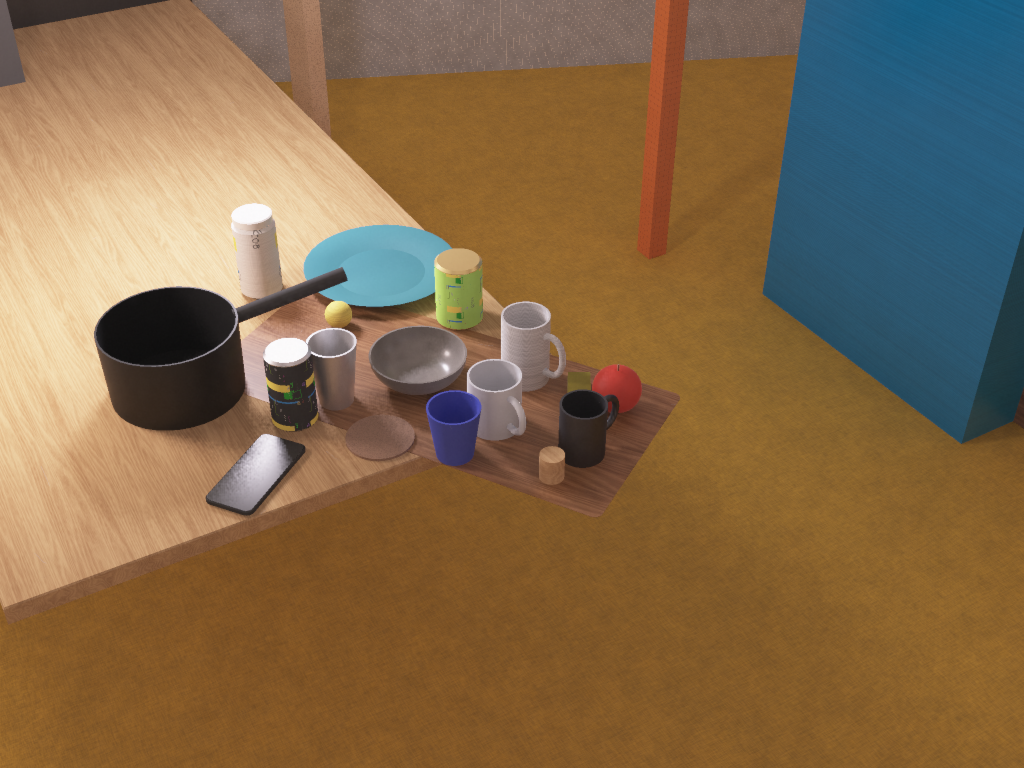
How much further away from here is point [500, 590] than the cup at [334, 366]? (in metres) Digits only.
0.77
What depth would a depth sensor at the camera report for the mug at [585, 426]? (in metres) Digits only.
1.70
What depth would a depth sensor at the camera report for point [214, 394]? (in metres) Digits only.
1.80
